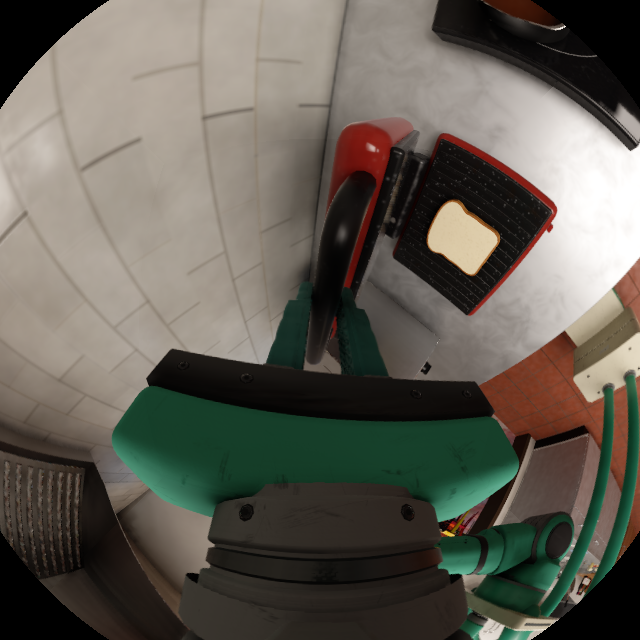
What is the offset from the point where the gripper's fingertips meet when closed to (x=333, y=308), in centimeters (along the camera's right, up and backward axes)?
(0.6, -1.2, 3.0)

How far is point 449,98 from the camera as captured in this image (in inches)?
8.35

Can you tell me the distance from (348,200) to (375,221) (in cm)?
7.0

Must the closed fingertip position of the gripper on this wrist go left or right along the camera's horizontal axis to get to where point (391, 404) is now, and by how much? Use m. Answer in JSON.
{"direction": "right", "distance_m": 0.019}

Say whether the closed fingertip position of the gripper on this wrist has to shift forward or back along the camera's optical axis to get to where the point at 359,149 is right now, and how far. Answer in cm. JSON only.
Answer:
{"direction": "back", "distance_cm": 8.2}

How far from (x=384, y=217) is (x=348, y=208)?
73 millimetres

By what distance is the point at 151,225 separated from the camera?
0.30 metres

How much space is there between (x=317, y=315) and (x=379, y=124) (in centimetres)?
16.1

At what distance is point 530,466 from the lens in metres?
1.13

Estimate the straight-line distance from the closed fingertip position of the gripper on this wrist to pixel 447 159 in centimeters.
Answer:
30.8

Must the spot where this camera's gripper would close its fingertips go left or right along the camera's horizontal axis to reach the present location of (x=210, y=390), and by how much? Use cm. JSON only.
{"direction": "left", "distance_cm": 3.8}

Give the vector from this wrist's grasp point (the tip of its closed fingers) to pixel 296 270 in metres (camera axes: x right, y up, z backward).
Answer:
(-0.083, 0.146, -0.557)

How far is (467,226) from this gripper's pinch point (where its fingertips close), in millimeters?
281

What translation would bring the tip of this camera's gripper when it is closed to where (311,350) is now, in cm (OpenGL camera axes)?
(-1.3, -5.3, -3.3)

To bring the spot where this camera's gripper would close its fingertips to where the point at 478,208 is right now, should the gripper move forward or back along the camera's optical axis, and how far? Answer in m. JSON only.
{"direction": "forward", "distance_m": 0.067}

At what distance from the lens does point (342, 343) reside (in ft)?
0.46

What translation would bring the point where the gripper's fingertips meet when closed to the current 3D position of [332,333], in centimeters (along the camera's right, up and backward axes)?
(1.4, -4.1, -12.7)

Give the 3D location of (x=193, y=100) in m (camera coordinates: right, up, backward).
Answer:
(-0.187, 0.324, -0.192)

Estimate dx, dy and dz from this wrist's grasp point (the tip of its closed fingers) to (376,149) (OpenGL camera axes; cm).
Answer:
(3.4, 9.4, 8.5)

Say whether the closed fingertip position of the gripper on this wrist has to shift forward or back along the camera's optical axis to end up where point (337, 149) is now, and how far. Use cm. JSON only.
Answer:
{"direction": "back", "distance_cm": 7.2}
